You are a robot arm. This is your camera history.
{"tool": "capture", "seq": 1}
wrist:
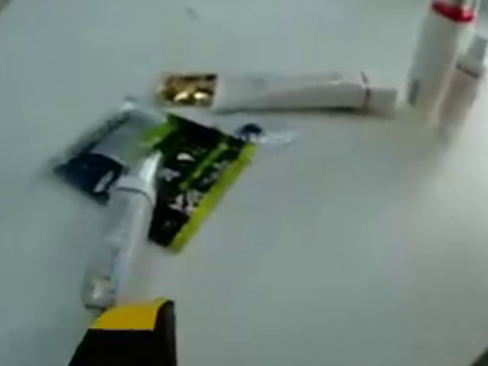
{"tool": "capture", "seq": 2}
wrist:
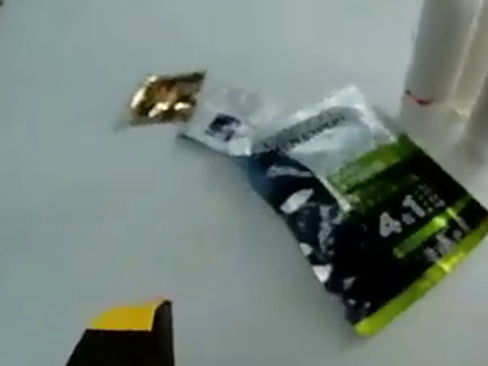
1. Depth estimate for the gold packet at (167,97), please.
11.6 inches
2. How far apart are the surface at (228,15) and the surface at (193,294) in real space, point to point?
12.1 inches
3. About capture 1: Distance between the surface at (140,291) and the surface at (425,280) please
7.5 inches
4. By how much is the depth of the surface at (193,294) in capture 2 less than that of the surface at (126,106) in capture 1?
5.8 inches
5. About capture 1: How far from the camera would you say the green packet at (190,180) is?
10.7 inches
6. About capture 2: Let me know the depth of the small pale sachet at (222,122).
10.5 inches
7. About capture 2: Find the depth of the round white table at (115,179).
10.0 inches
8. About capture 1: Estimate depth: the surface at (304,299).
8.1 inches
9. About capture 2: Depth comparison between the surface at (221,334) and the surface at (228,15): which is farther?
the surface at (228,15)
